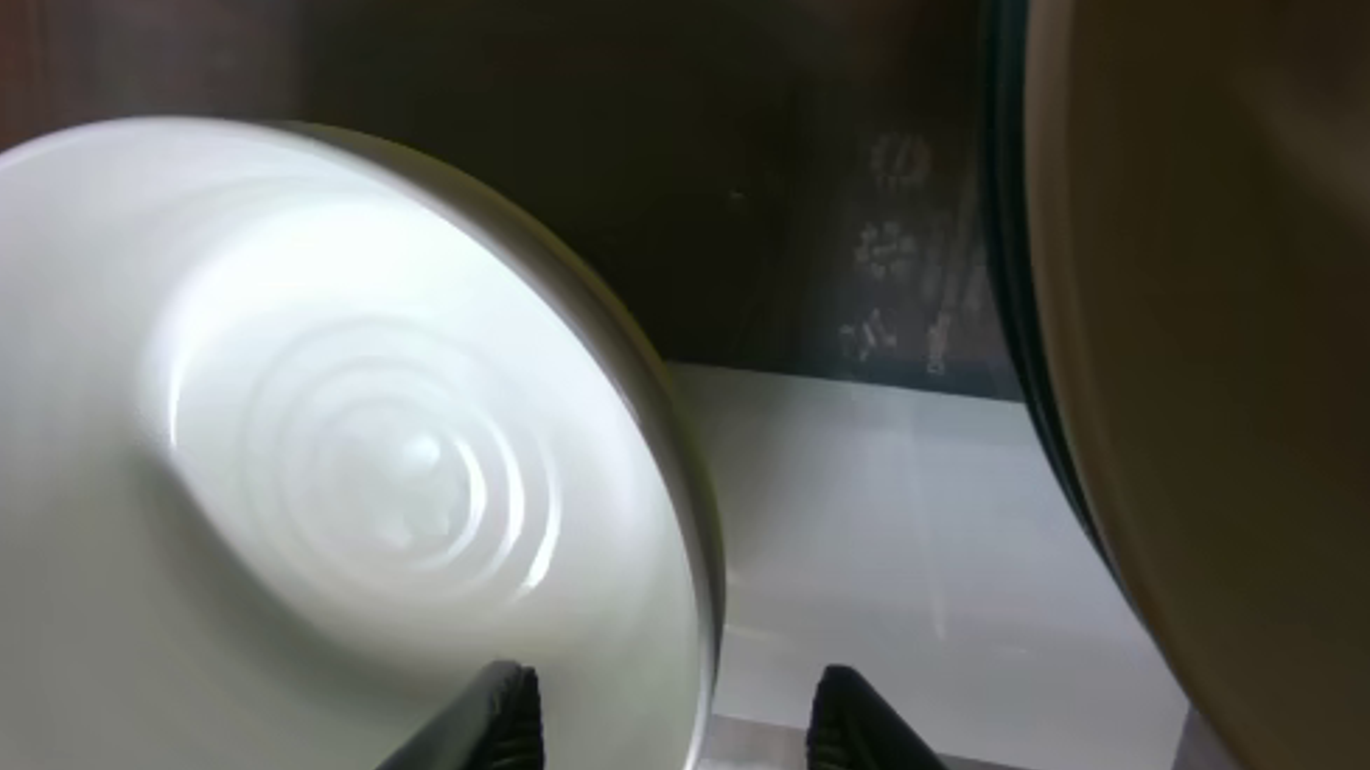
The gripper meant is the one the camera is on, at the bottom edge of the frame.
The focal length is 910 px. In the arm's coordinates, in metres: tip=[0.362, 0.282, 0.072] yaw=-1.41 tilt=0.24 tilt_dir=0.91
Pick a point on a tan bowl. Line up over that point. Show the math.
Tan bowl: at (1318, 329)
Spot straight below the gripper: (738, 489)
Offset right in the image: about 0.090 m
Offset up in the image: about 0.035 m
Image right, in the arm's axes = (cos(yaw), sin(yaw)) = (cos(-1.41), sin(-1.41)) = (0.160, -0.987)
Image up, in the arm's axes = (-sin(yaw), cos(yaw)) = (0.987, 0.160)
Move = offset right * image right + offset up * image up = 0.090 * (0.160, -0.987) + 0.035 * (0.987, 0.160) = (0.049, -0.083) m
Goal = tip + move = (0.362, 0.282) + (0.049, -0.083) = (0.411, 0.199) m
Distance to move = sqrt(0.049^2 + (-0.083)^2) = 0.096 m
Already lined up (within 0.02 m)? 0.096 >= 0.02, so no
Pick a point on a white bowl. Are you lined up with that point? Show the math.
White bowl: at (281, 469)
Spot straight below the gripper: (738, 489)
Offset right in the image: about -0.082 m
Offset up in the image: about 0.004 m
Image right, in the arm's axes = (cos(yaw), sin(yaw)) = (cos(-1.41), sin(-1.41)) = (0.160, -0.987)
Image up, in the arm's axes = (-sin(yaw), cos(yaw)) = (0.987, 0.160)
Move = offset right * image right + offset up * image up = -0.082 * (0.160, -0.987) + 0.004 * (0.987, 0.160) = (-0.009, 0.082) m
Goal = tip + move = (0.362, 0.282) + (-0.009, 0.082) = (0.353, 0.364) m
Distance to move = sqrt((-0.009)^2 + 0.082^2) = 0.082 m
Lined up (within 0.02 m)? 0.082 >= 0.02, so no
